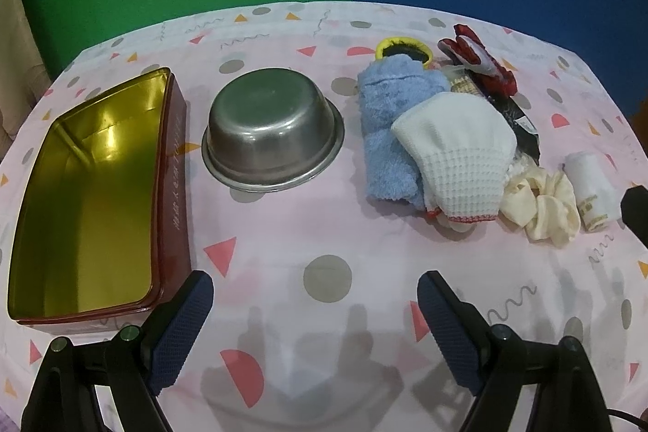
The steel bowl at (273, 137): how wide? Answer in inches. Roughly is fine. 4 in.
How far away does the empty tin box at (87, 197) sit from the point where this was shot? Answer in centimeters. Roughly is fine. 22 cm.
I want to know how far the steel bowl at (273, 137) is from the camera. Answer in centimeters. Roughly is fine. 20 cm.
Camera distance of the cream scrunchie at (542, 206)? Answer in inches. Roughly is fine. 7 in.
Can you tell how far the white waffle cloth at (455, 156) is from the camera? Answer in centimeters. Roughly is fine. 16 cm.
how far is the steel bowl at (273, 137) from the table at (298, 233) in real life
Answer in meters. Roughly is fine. 0.07 m.
